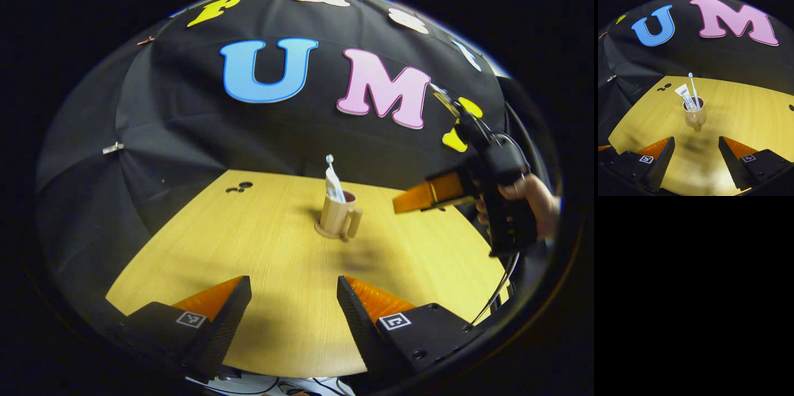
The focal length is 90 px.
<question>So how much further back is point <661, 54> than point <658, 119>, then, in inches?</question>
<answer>It's 4.1 inches deeper.</answer>
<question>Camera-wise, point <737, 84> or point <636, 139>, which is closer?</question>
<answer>It looks like point <636, 139> is nearer.</answer>
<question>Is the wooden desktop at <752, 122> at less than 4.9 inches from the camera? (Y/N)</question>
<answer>N</answer>
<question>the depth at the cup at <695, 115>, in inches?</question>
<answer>Estimated at 11.3 inches.</answer>
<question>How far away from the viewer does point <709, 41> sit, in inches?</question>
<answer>Its depth is about 12.8 inches.</answer>
